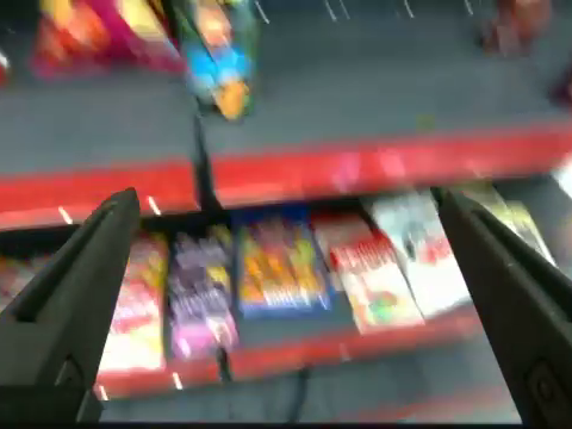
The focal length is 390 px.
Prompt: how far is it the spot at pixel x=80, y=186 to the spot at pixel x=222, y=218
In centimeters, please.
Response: 46.8 centimeters

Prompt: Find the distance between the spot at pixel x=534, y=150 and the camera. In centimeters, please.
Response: 40.3 centimeters

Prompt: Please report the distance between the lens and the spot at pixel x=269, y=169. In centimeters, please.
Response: 34.4 centimeters

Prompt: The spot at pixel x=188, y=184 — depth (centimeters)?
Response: 33.4 centimeters

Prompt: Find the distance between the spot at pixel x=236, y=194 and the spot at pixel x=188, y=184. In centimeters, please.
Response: 4.2 centimeters

